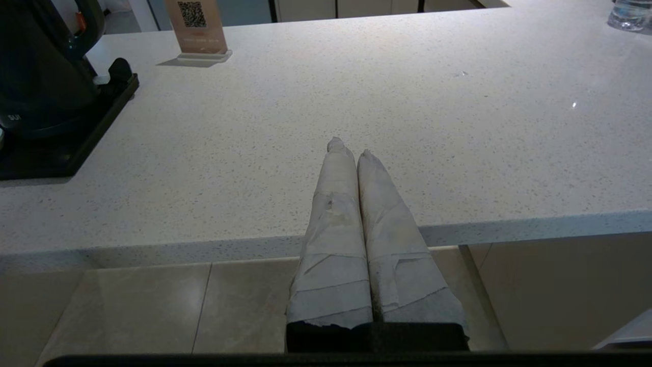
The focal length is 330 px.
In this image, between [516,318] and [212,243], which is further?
[516,318]

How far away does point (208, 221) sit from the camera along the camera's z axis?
33.4cm

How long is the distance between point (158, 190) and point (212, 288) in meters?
0.936

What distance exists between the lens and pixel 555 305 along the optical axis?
0.768 metres

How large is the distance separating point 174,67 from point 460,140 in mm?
505

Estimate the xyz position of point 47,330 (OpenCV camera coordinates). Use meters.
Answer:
(-0.957, 0.493, 1.112)

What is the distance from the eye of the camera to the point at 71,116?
45.4 cm

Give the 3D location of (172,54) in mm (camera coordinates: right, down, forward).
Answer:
(-299, -254, 630)

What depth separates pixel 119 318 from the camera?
114.0 cm

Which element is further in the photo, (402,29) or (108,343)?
(108,343)

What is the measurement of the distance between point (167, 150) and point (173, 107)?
0.350 ft

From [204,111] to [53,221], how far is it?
0.746 ft

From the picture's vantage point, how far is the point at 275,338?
1.064 m

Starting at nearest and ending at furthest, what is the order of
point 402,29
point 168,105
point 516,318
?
point 168,105 < point 402,29 < point 516,318

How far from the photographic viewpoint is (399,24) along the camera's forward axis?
66.7 centimetres

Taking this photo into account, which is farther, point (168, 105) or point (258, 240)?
point (168, 105)

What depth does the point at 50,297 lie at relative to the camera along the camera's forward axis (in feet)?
3.747

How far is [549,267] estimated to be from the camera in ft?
2.557

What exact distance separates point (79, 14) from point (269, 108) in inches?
10.92

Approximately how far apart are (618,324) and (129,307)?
4.533 ft

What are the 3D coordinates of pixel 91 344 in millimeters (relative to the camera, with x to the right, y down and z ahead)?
(-787, 528, 1087)

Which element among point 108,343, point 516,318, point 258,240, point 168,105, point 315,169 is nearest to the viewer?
point 258,240

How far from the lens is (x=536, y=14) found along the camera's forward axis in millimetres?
654
